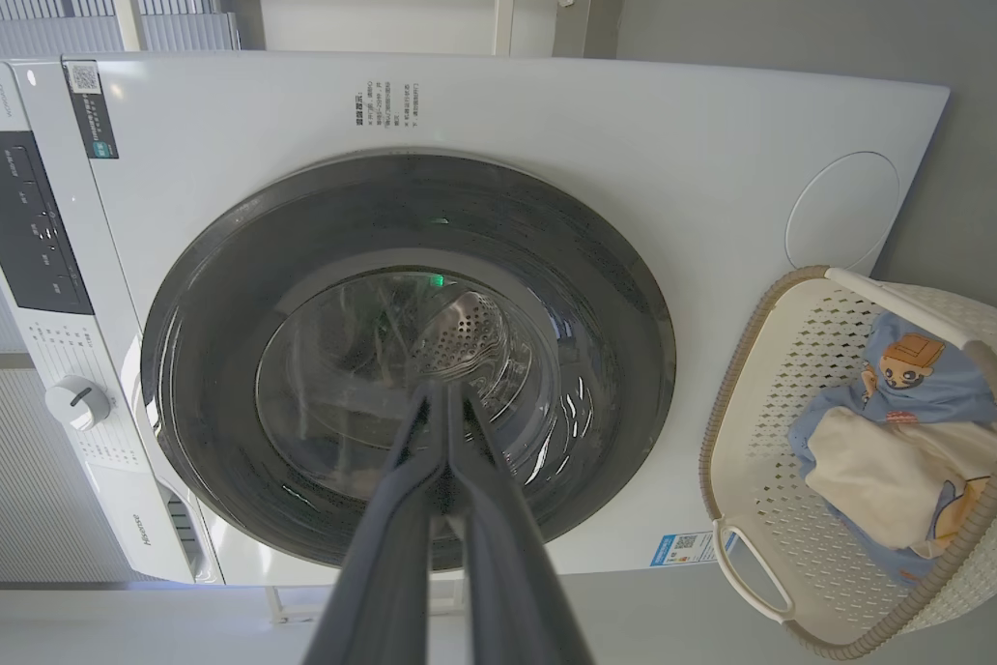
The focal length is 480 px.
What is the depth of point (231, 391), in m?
0.42
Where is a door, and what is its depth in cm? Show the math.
Pixel: (200, 355)
Edge pixels: (155, 383), (668, 321)
Apparent size = √((668 - 155)² + (383 - 321)²) = 517 px
Actual size ≈ 41.8 cm
Distance = focal length · actual size / apparent size = 480 · 41.8 / 517 = 38.8 cm
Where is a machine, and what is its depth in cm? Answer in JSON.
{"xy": [697, 317], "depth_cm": 43.6}
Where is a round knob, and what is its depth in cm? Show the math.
Pixel: (77, 402)
Edge pixels: (61, 379), (95, 424)
Apparent size = √((95 - 61)² + (424 - 379)²) = 56 px
Actual size ≈ 5.2 cm
Distance = focal length · actual size / apparent size = 480 · 5.2 / 56 = 44.6 cm
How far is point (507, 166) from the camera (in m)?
0.36
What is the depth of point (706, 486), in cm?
49.6
